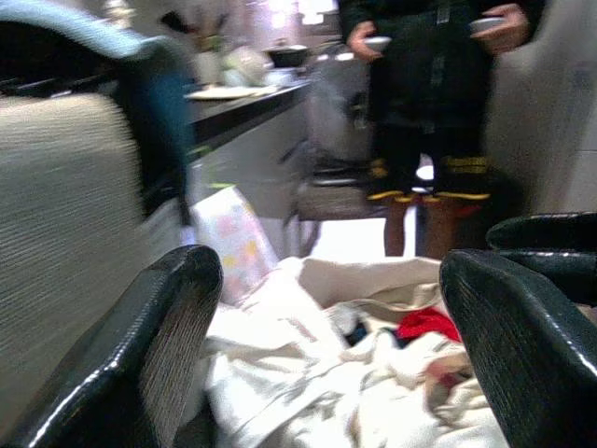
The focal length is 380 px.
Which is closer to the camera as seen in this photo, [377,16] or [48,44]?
[48,44]

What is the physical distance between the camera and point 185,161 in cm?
27.9

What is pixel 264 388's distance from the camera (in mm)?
330

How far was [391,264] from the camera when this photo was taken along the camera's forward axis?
23.67 inches

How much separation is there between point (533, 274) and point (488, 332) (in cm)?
1.5

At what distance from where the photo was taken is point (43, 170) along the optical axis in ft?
0.456

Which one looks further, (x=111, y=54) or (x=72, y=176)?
(x=111, y=54)

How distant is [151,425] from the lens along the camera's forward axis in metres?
0.065

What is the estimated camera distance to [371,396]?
0.352 m

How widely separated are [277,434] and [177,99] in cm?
27.4

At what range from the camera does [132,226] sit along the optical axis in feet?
0.623

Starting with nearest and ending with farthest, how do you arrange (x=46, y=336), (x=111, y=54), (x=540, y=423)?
(x=540, y=423)
(x=46, y=336)
(x=111, y=54)

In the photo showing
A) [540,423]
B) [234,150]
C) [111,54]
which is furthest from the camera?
[234,150]

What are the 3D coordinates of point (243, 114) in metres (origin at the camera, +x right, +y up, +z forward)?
(-0.145, 0.276, 0.906)

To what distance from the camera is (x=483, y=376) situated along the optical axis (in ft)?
0.268

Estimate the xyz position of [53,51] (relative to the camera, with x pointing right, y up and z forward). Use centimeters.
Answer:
(-14.7, 10.4, 21.5)

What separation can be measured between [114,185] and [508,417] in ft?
0.573

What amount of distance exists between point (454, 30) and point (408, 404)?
0.970m

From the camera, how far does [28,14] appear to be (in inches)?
8.22

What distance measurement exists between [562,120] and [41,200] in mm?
1207

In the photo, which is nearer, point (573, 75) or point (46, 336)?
point (46, 336)

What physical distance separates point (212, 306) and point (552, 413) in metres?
0.076

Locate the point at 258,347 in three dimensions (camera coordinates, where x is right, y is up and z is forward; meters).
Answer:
(-0.043, -0.115, 0.359)
